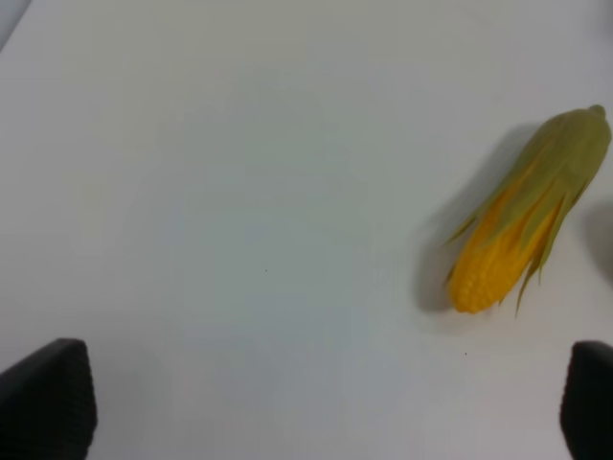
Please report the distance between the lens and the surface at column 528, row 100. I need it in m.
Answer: 0.481 meters
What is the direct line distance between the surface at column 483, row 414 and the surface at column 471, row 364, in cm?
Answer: 3.2 centimeters
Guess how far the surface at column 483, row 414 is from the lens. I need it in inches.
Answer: 14.3 inches
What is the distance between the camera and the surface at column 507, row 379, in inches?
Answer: 14.9 inches
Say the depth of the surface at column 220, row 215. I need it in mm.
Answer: 418 millimeters
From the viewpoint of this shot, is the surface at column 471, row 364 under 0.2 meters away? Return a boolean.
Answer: false
